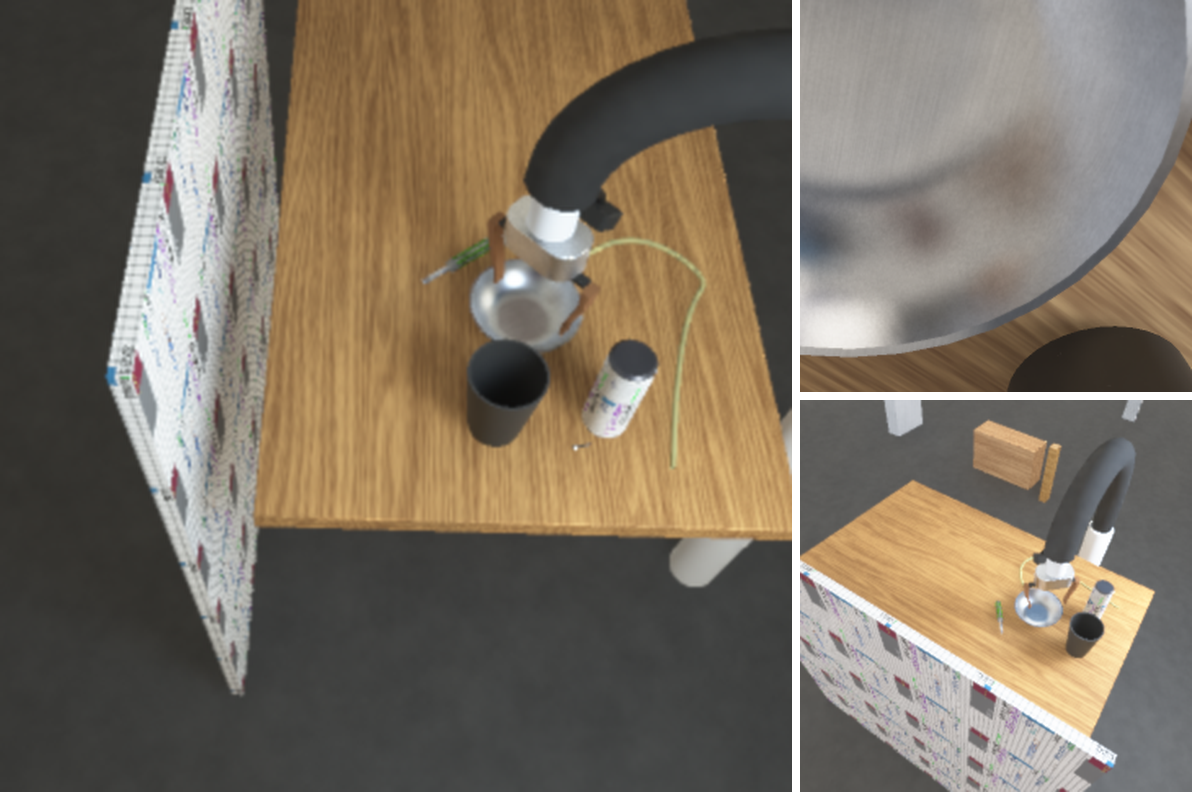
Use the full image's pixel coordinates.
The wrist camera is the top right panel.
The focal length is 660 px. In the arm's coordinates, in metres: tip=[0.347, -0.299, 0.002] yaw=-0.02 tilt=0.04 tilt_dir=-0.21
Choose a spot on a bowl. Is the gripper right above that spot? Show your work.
Bowl: at (870, 87)
Where the gripper would land: (910, 103)
Gap right in the picture ≈ -0.010 m
Gap up in the picture ≈ 0.005 m
Picture right, in the arm's axes = (cos(yaw), sin(yaw)) = (cos(-0.02), sin(-0.02)) = (1.000, -0.020)
Picture up, in the arm's axes = (-sin(yaw), cos(yaw)) = (0.020, 1.000)
Move = gap right · picture right + gap up · picture up = -0.010 · (1.000, -0.020) + 0.005 · (0.020, 1.000) = (-0.010, 0.005) m
Target = tip + move = (0.347, -0.299) + (-0.010, 0.005) = (0.337, -0.294) m
Distance to move = √((-0.010)² + 0.005²) = 0.011 m
Lined up (within 0.02 m)? 0.011 < 0.02, so yes
